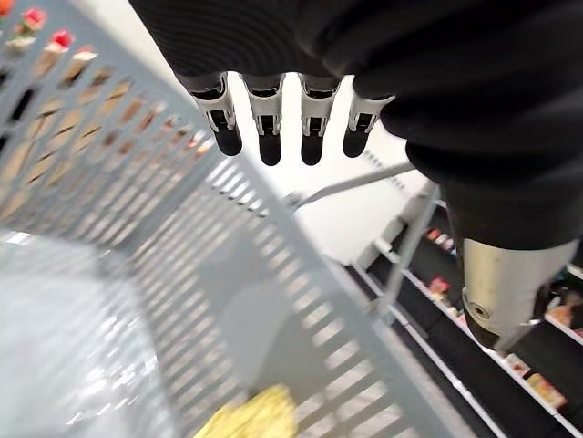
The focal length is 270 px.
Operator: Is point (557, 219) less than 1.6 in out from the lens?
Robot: no
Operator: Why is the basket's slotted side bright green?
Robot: It isn't green; it's grey.
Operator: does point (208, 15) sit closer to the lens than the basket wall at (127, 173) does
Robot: yes
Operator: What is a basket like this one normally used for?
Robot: Holding and carrying items.
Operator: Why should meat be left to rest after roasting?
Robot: Resting helps the meat keep its juices when it is cut.
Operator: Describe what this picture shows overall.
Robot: A black robotic hand with silver-coloured finger parts hangs over a grey plastic basket with slotted walls. Something yellow and crinkled is at the bottom edge of the view, and clear, shiny plastic is at the lower left. Dark shelves holding small colourful items are blurred in the background on the right.
